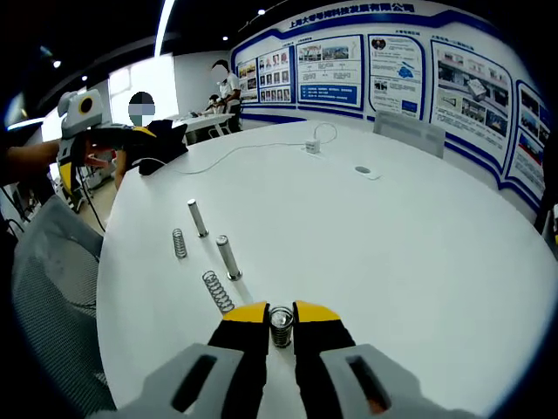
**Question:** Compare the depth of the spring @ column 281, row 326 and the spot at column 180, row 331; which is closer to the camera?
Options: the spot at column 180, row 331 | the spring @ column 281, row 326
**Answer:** the spring @ column 281, row 326

